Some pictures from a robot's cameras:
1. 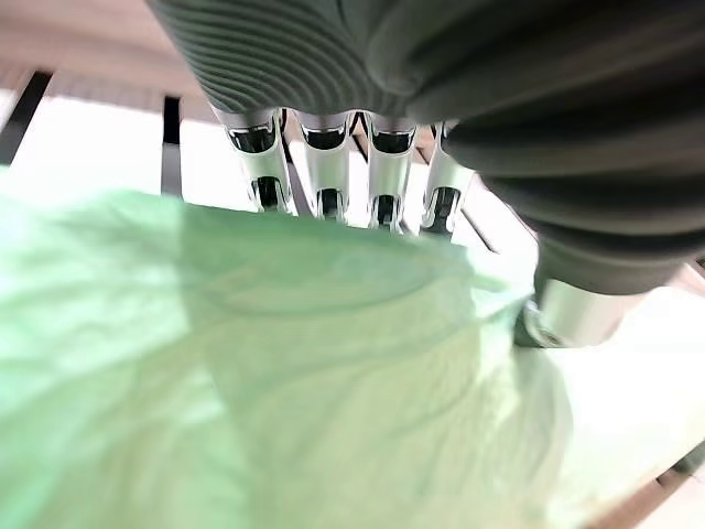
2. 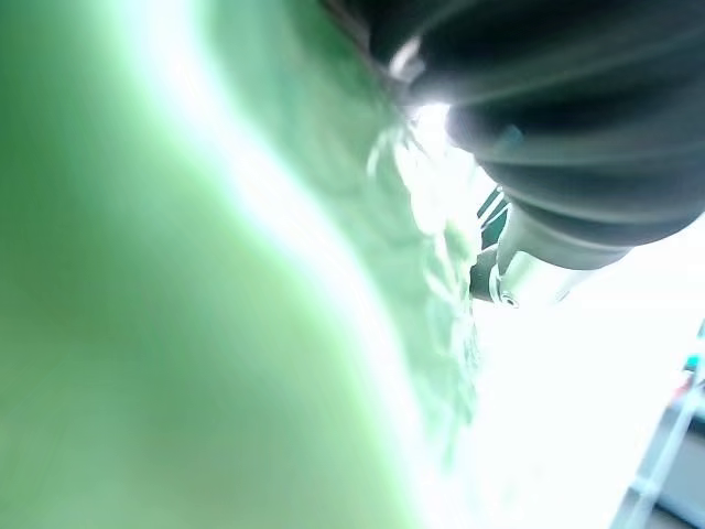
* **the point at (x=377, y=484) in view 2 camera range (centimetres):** 7.0
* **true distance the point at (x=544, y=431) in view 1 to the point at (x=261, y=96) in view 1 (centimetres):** 13.3
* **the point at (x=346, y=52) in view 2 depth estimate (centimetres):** 6.6
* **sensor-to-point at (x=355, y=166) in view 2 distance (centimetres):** 8.0
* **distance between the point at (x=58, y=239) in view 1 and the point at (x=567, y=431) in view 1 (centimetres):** 19.1
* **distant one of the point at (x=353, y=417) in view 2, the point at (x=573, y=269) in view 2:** point at (x=573, y=269) in view 2
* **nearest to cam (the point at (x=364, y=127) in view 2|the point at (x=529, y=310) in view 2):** point at (x=364, y=127) in view 2
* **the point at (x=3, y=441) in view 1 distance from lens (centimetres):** 7.3
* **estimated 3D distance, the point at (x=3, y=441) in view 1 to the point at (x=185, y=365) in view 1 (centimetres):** 4.1
